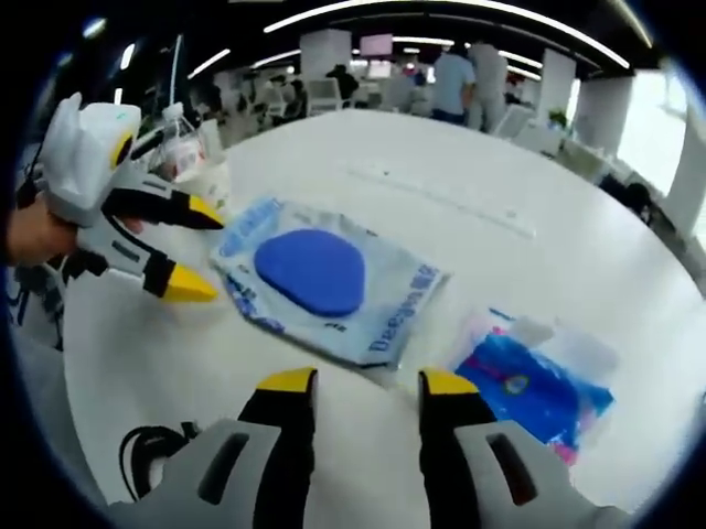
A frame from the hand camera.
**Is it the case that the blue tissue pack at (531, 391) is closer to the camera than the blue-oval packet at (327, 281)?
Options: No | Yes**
Yes

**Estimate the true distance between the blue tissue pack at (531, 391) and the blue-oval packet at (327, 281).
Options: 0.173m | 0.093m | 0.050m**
0.173m

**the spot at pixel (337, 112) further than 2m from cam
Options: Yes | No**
No

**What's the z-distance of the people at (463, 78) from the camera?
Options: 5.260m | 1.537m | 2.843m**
1.537m

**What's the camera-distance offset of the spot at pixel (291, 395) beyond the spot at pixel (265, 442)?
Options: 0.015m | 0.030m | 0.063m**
0.030m

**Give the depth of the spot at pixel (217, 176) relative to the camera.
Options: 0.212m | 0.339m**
0.212m

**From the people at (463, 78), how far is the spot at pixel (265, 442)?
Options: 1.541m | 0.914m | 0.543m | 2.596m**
2.596m

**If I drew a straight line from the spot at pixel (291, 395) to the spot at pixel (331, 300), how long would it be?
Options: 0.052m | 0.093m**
0.093m

